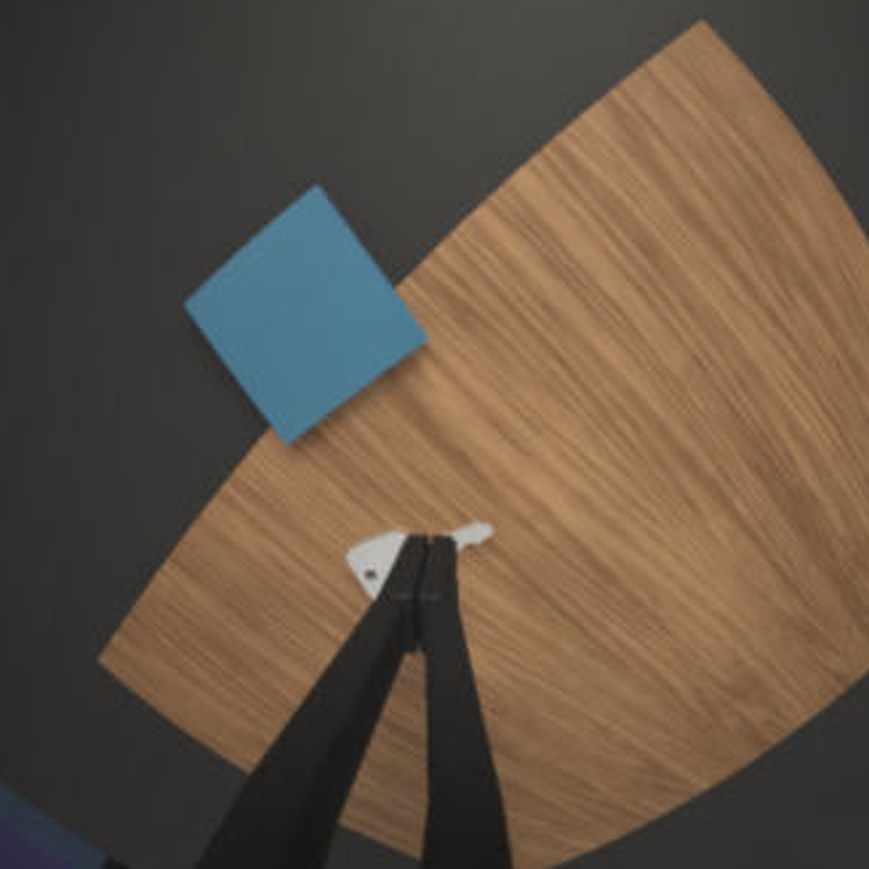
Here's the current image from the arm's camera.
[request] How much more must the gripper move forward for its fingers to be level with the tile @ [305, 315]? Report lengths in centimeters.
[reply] 1.1 centimeters
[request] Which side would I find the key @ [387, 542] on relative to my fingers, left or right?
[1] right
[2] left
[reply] [2] left
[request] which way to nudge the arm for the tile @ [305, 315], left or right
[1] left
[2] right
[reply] [1] left
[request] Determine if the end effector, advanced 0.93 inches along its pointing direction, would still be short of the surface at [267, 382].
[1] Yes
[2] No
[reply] [2] No
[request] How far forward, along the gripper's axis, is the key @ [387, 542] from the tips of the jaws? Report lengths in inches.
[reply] 0.7 inches
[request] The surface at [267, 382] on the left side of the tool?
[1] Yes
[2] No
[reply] [1] Yes
